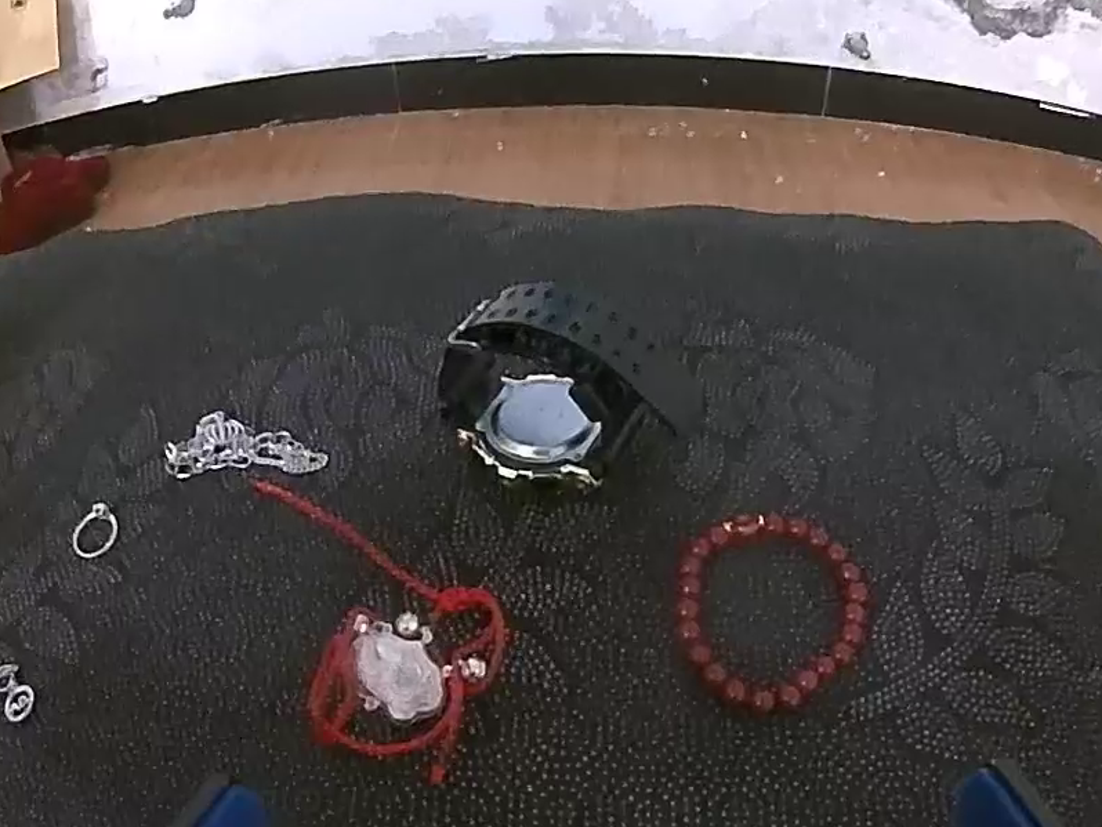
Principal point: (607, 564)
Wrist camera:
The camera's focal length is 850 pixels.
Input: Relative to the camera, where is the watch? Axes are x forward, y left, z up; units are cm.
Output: (24.6, 2.8, 5.7)
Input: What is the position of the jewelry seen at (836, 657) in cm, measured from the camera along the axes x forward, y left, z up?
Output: (24.0, -6.4, -3.4)
